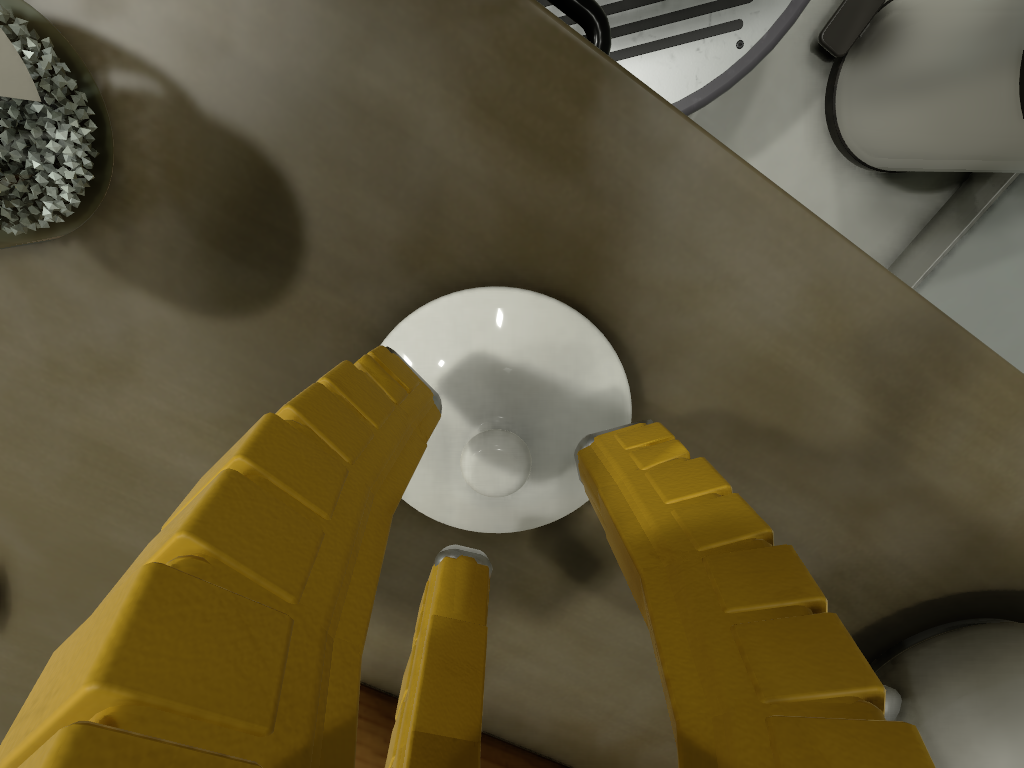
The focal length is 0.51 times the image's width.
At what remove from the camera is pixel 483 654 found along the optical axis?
119mm

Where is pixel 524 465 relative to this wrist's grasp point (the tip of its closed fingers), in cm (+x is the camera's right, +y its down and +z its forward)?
(0.8, -0.4, 0.9)

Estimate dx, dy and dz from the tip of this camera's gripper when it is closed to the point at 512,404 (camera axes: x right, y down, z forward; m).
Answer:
(0.005, -0.020, 0.021)

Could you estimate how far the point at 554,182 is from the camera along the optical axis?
15.2 centimetres

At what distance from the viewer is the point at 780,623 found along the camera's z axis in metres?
0.07

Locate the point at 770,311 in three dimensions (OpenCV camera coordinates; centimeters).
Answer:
(8.1, -2.3, 16.8)

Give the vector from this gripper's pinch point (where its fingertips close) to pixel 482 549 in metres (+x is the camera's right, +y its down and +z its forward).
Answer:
(-0.006, 0.036, 0.067)

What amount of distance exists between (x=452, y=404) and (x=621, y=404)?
0.05 meters

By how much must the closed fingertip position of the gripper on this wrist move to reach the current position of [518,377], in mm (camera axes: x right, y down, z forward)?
(7, -28, 20)

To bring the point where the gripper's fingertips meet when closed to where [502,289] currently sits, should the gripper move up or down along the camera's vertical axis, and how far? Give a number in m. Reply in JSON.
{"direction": "up", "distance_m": 0.053}

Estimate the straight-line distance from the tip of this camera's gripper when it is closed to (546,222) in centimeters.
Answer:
7.8

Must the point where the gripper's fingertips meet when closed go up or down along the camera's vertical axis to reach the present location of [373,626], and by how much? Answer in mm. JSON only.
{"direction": "down", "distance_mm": 71}

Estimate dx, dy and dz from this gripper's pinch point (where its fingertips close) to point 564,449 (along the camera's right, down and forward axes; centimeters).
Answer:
(2.1, -0.6, 2.9)

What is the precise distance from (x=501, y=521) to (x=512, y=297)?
7.5cm

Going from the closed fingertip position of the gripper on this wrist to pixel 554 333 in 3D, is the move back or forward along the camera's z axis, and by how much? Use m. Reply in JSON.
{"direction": "forward", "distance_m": 0.021}

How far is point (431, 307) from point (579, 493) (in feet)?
0.25

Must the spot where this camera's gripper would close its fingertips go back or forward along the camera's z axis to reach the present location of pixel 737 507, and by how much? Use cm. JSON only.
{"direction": "back", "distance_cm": 4.0}

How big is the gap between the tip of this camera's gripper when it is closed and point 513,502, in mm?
39

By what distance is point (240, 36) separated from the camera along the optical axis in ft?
0.45

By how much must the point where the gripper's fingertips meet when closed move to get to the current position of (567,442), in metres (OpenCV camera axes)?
(0.022, -0.008, 0.028)
